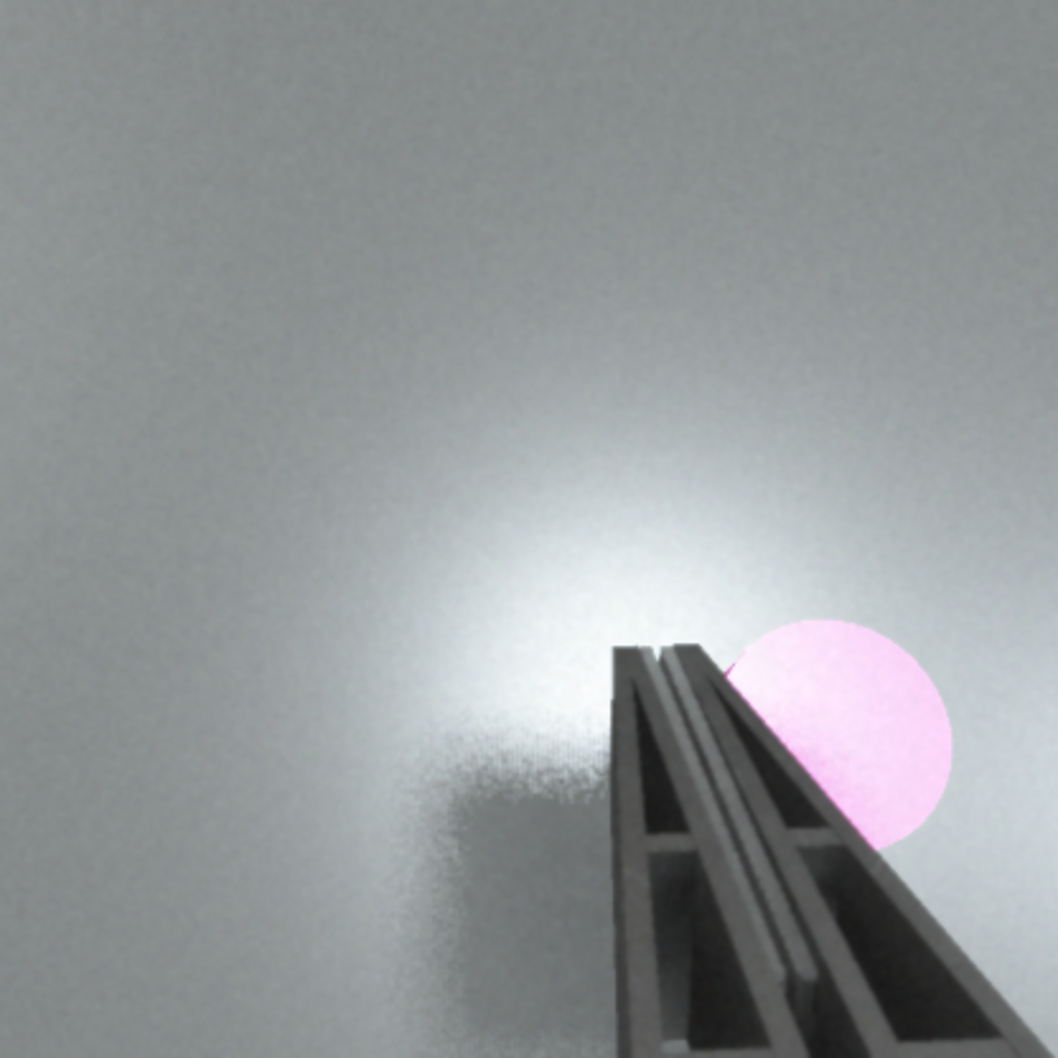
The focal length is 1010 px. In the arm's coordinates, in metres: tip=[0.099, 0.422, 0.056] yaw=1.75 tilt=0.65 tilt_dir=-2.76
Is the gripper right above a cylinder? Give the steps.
Cylinder: at (853, 721)
Going straight down, the gripper lands at: (638, 739)
Error right in the image ≈ 0.032 m
Error up in the image ≈ 0.001 m
Image right, in the arm's axes = (cos(yaw), sin(yaw)) = (cos(1.75), sin(1.75)) = (-0.178, 0.984)
Image up, in the arm's axes = (-sin(yaw), cos(yaw)) = (-0.984, -0.178)
Move = error right × image right + error up × image up = 0.032 × (-0.178, 0.984) + 0.001 × (-0.984, -0.178) = (-0.007, 0.031) m
New position = tip + move = (0.099, 0.422) + (-0.007, 0.031) = (0.092, 0.453) m
Distance to move = √((-0.007)² + 0.031²) = 0.032 m
Lined up (within 0.02 m)? 0.032 ≥ 0.02, so no
